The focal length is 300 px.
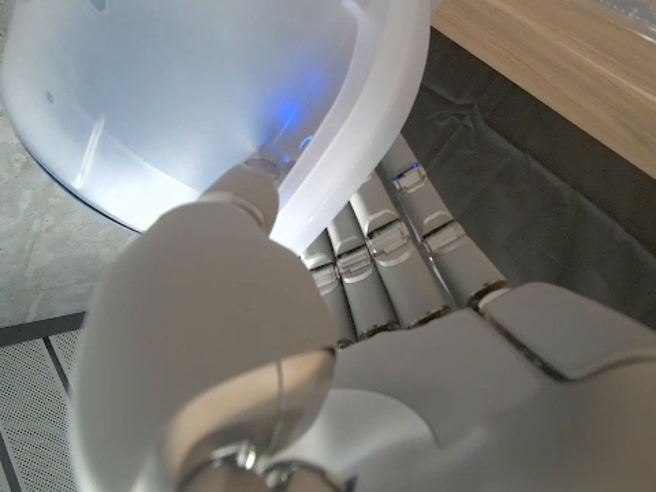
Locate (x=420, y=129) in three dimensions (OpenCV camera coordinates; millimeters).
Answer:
(181, -209, 593)

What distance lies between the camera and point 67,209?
3.505 feet

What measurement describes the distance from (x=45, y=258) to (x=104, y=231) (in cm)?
19.3

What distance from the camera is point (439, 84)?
0.572 m

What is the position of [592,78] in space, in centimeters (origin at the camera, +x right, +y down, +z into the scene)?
(31.8, -18.5, 35.8)

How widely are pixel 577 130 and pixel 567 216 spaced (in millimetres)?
124

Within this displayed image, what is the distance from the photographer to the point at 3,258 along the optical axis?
1032 mm

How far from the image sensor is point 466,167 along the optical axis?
55.0 centimetres

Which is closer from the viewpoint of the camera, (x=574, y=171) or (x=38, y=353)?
(x=574, y=171)

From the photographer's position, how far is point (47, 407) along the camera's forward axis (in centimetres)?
109.1

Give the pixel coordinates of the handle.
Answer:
[353, 116]

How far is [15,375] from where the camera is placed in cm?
111.3

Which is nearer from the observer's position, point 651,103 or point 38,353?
point 651,103

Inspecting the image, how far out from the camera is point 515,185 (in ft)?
1.674

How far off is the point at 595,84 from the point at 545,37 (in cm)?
8.0

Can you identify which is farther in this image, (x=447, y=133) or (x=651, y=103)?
(x=447, y=133)

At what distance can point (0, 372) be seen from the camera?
3.591 feet

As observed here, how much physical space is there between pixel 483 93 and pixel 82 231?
4.413 ft
